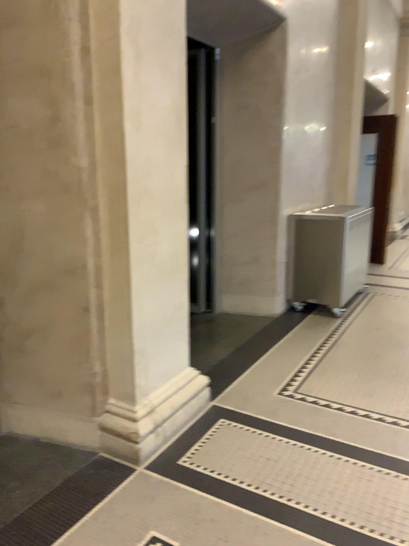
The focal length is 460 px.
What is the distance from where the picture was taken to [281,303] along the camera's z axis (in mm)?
4711

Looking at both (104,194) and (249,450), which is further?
(249,450)

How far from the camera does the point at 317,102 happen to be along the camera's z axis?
4.88 m

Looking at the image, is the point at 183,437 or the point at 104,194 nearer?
the point at 104,194

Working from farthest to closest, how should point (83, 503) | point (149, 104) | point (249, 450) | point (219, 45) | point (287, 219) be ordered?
point (287, 219) > point (219, 45) > point (249, 450) > point (149, 104) > point (83, 503)

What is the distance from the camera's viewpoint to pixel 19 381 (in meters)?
2.48

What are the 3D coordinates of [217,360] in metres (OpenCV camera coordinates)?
(0.11, 0.73, 3.56)

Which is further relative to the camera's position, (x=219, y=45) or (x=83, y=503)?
(x=219, y=45)

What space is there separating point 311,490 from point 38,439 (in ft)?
4.85

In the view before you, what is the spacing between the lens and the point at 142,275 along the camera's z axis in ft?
7.78

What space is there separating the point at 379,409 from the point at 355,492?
0.83 metres

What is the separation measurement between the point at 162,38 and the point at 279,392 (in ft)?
7.37

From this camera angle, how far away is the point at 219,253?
460 centimetres

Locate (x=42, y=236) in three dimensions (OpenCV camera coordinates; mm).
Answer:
(-795, -149, 2248)

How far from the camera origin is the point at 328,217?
4441 mm

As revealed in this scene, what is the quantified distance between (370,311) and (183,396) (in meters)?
2.74

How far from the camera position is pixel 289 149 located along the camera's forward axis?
4570 mm

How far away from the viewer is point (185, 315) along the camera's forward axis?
2797 millimetres

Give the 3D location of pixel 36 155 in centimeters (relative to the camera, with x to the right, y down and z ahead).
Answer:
(-80, -53, 217)

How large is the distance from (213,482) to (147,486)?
1.03 ft

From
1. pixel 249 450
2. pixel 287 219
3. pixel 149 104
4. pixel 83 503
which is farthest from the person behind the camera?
pixel 287 219

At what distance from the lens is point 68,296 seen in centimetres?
229

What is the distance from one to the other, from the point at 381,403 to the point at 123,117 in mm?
2308
